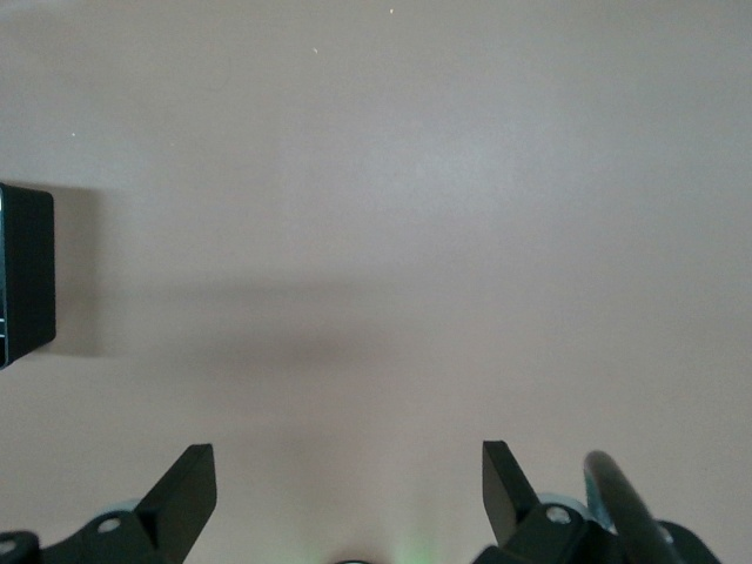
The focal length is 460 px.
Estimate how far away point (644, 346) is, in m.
0.678
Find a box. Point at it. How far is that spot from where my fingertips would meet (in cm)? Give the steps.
Where the fingertips would meet: at (349, 449), depth ≈ 16.4 cm
Box: at (24, 270), depth ≈ 58.9 cm
Forward = object depth − fingertip depth = 58.9 − 16.4 = 42.5 cm
Right of the fingertips ≈ -45.3 cm
Down from the fingertips ≈ -7.7 cm
Total distance = √(forward² + right² + down²) = √(42.5² + (-45.3)² + (-7.7)²) = 62.6 cm
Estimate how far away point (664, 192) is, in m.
0.644
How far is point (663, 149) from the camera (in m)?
0.635
